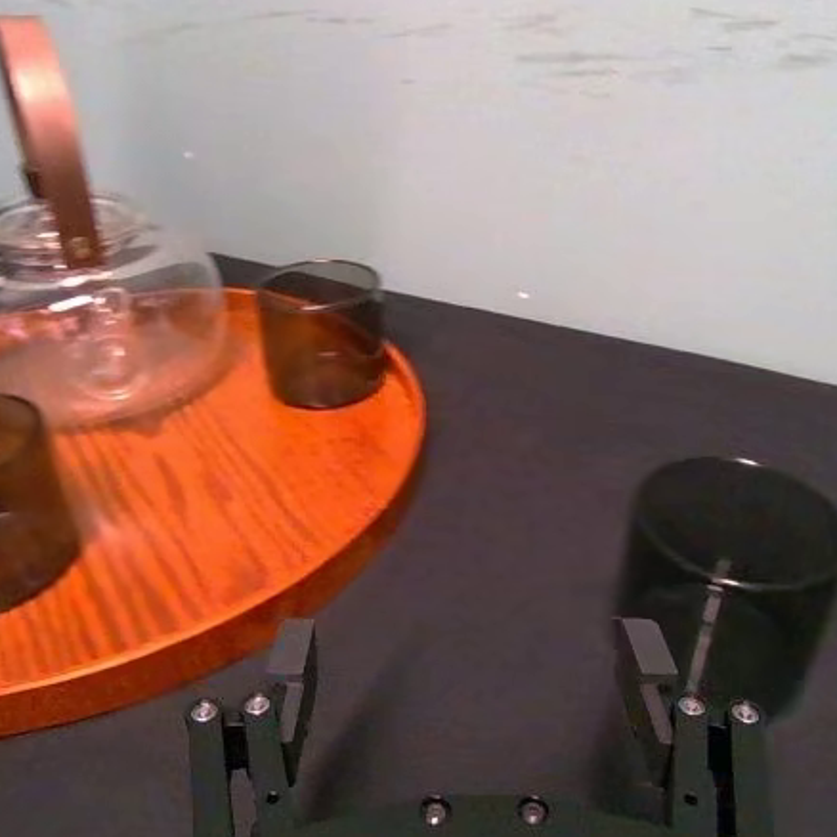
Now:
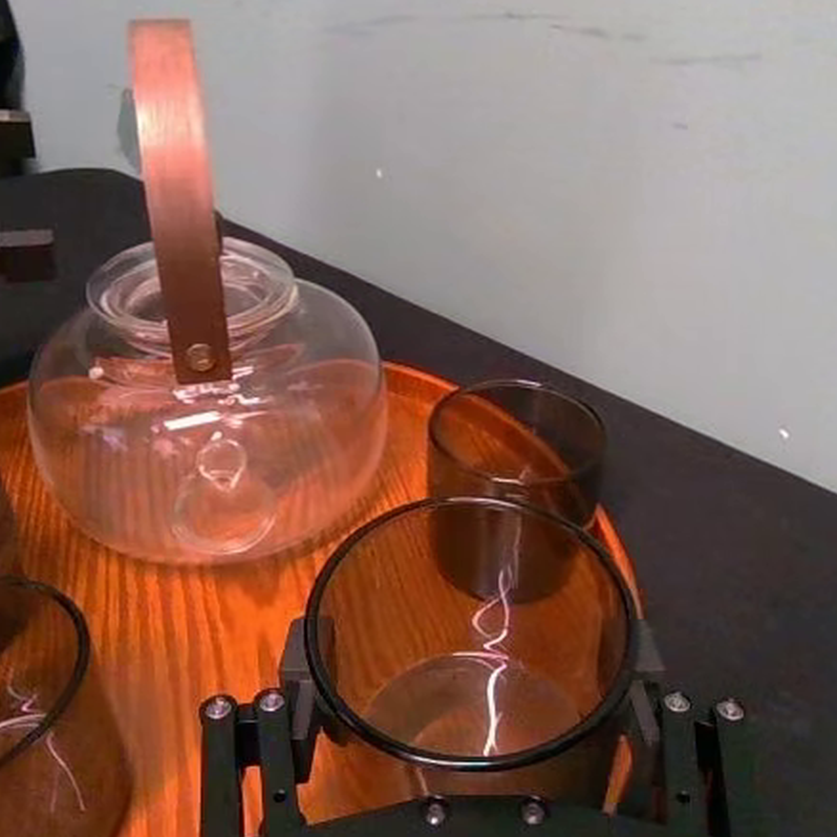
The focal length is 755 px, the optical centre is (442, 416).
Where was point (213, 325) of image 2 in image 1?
[89, 225]
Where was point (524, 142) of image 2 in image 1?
[301, 110]
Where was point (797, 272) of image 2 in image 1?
[503, 172]
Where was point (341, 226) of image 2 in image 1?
[163, 207]
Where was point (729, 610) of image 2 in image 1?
[484, 393]
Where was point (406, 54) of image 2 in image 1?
[196, 53]
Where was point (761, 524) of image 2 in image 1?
[507, 348]
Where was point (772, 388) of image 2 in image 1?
[506, 262]
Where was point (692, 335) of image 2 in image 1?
[447, 235]
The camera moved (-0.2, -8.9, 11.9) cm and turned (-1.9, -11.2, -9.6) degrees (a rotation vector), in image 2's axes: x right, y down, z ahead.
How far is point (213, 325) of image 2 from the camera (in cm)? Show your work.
In image 1: (89, 225)
Lens distortion: small
Without the rotation = (89, 225) rotated by (1.9, 11.2, 9.6) degrees = (288, 170)
Disparity in y = 170 - 325 = -155 px
Pixels from centre = 170 - 416 = -246 px
Depth = (focal length × move down - pixels from centre × move ahead) / disparity = (755 × (-8.9) - (-246) × 11.9) / (-155) = (-6719.5 - (-2927.4)) / (-155) = -3792.1 / (-155) = 24.5 cm
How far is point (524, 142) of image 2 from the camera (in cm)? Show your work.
In image 1: (301, 110)
Lens distortion: small
Without the rotation = (301, 110) rotated by (1.9, 11.2, 9.6) degrees = (504, 77)
Disparity in y = 77 - 142 = -65 px
Pixels from centre = 77 - 416 = -339 px
Depth = (focal length × move down - pixels from centre × move ahead) / disparity = (755 × (-8.9) - (-339) × 11.9) / (-65) = (-6719.5 - (-4034.1)) / (-65) = -2685.4 / (-65) = 41.3 cm
